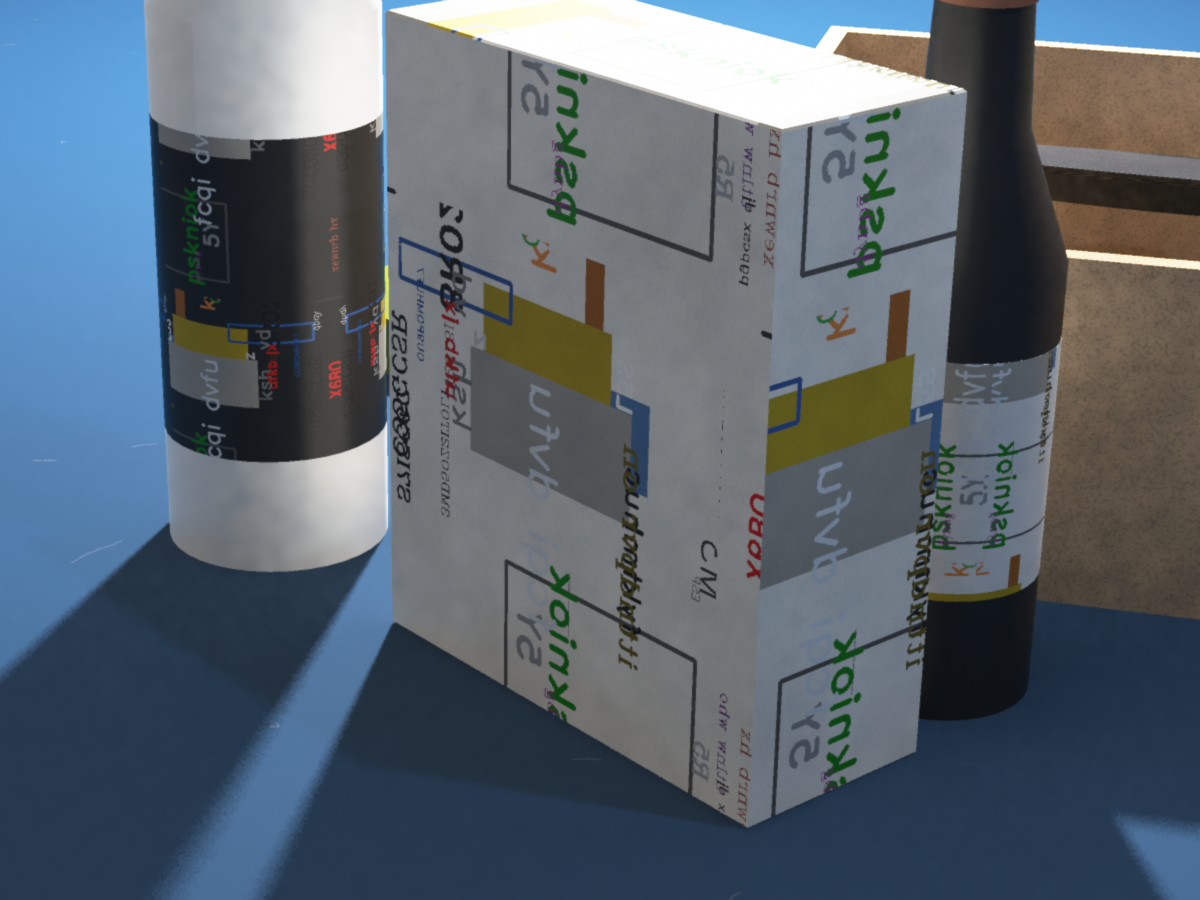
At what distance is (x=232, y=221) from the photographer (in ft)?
2.620

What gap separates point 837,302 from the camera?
654 mm

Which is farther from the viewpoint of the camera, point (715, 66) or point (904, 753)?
point (904, 753)

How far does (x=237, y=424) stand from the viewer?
2.708 ft

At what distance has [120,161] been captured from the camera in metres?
1.300

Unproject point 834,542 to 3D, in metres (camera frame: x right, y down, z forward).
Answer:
(0.064, 0.025, 0.683)

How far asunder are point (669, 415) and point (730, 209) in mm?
66

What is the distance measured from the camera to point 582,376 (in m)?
0.705

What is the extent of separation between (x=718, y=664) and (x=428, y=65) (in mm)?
193

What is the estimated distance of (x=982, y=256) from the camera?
27.74 inches

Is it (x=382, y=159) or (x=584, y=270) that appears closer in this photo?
(x=584, y=270)

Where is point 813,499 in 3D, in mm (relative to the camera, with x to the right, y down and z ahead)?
(57, 13, 672)

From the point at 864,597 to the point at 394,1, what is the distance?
1.045 m

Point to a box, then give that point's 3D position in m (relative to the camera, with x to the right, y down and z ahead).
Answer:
[670,380], at (0.019, -0.019, 0.676)

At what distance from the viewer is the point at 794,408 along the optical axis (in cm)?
65.5

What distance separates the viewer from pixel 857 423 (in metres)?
0.674

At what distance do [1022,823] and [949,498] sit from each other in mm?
96

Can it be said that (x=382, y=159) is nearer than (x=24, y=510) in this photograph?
Yes
